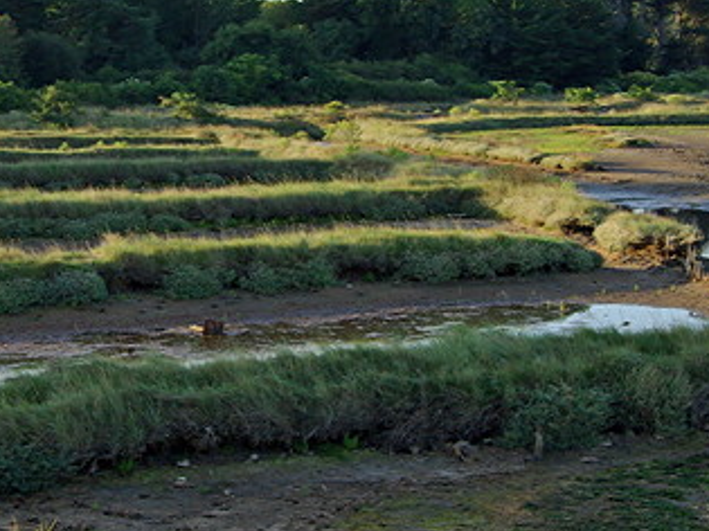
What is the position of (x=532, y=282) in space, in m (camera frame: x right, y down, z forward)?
(3.43, 0.32, 25.21)

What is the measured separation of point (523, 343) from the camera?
15743 millimetres

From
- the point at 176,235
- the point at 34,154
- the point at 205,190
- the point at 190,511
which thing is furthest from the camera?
the point at 34,154

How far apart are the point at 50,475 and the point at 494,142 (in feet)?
150

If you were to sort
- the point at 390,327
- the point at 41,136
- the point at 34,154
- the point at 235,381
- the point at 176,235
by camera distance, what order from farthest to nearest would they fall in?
the point at 41,136 → the point at 34,154 → the point at 176,235 → the point at 390,327 → the point at 235,381

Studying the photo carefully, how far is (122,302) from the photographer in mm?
22445

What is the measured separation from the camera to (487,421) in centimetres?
1398

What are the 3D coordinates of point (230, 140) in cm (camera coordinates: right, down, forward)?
(-479, -483, 4952)

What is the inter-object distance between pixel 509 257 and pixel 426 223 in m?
5.50

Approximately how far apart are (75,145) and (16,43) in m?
28.0

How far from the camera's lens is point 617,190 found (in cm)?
4204

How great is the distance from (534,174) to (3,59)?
3710cm

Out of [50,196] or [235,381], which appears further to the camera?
[50,196]

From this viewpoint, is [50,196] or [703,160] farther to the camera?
[703,160]

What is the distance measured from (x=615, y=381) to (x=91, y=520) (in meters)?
6.25

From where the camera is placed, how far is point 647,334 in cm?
1613

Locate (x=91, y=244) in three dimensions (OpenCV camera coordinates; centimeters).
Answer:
(-551, -45, 2667)

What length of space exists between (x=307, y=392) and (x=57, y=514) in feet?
10.9

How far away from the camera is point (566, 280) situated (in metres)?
25.4

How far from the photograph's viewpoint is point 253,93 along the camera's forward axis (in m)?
74.7

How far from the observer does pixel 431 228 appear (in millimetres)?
30121

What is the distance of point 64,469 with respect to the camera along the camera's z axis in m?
12.4

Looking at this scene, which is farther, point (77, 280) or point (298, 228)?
point (298, 228)
